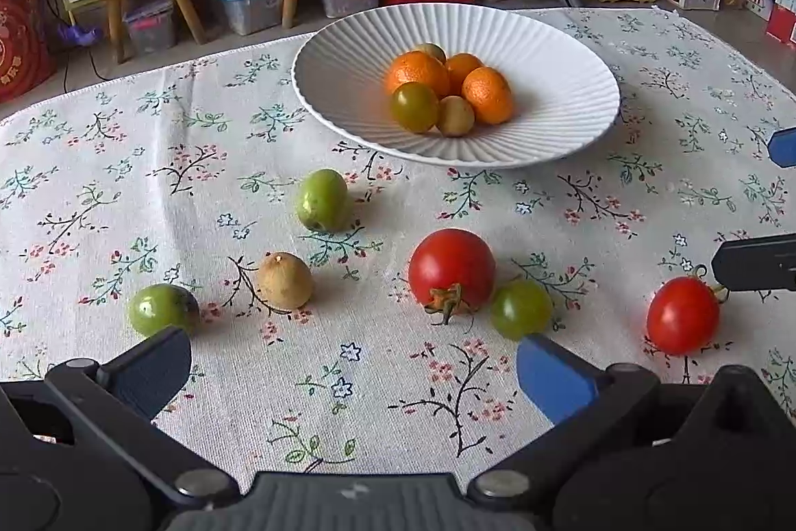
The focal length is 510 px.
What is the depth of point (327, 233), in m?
0.267
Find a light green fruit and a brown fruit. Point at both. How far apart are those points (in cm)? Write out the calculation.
Light green fruit: at (322, 199), depth: about 25.8 cm
Brown fruit: at (285, 281), depth: about 22.3 cm
Gap across the image: about 4.0 cm
Depth gap = 25.8 - 22.3 = 3.5 cm
Distance = sqrt(gap across the image^2 + depth gap^2) = sqrt(4.0^2 + 3.5^2) = 5.3 cm
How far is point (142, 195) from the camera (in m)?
0.297
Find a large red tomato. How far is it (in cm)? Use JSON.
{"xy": [452, 268], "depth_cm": 21.1}
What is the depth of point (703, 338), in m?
0.188
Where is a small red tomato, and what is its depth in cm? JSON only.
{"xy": [682, 314], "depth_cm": 19.1}
